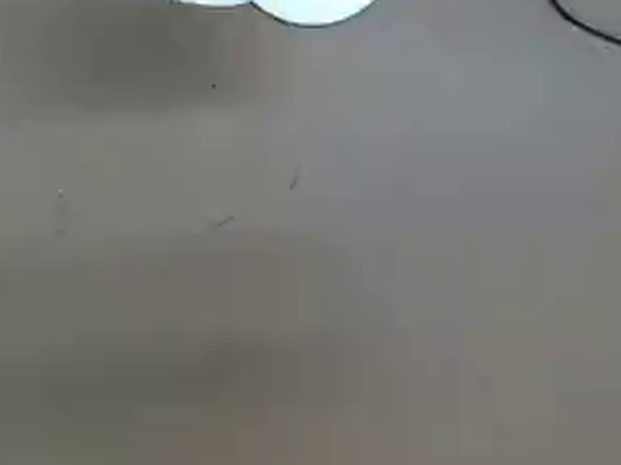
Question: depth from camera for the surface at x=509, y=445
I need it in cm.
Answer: Roughly 65.9 centimeters.

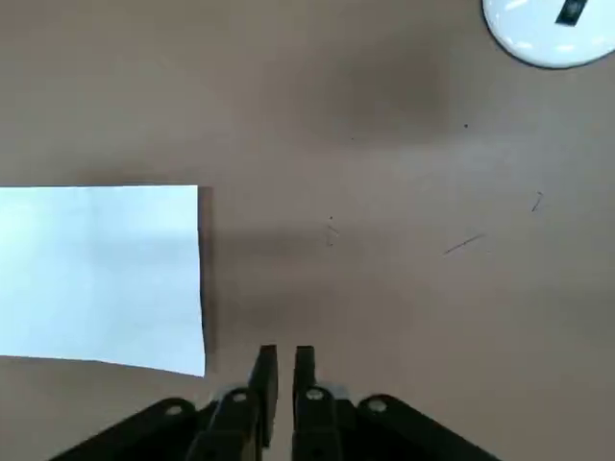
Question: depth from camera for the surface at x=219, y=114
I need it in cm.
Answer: Roughly 38.6 centimeters.

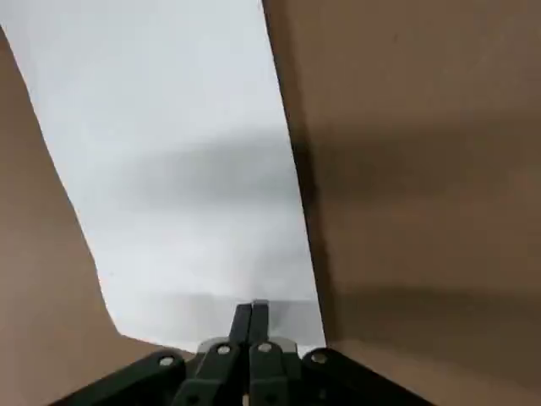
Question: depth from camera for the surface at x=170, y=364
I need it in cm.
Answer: Roughly 10.2 centimeters.

